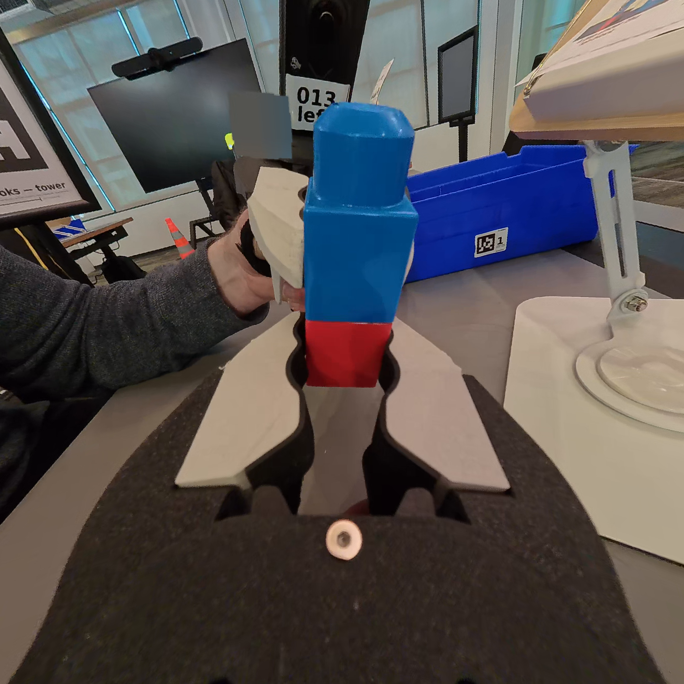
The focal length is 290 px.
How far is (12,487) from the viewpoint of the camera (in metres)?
0.265

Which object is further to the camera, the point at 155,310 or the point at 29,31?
the point at 29,31

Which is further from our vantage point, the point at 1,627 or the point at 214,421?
the point at 1,627

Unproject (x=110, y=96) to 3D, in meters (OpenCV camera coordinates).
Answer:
(-2.328, -2.472, 2.892)

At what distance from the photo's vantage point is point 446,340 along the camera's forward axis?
280mm

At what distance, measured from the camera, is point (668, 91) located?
0.349 ft

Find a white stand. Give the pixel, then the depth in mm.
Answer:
[610,229], 201 mm

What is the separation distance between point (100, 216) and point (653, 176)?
6.984 m

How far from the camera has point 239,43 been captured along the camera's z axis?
106.62 inches

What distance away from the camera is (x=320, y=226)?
79 millimetres

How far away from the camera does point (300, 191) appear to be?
14.3cm

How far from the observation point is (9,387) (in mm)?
299

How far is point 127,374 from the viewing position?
1.031 feet

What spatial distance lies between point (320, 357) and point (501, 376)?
179 mm

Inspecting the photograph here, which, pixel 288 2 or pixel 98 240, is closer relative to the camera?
pixel 288 2

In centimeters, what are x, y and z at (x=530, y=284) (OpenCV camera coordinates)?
(21.5, -6.5, 32.6)

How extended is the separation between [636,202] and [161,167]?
4.133 metres

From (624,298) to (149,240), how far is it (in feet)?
19.590
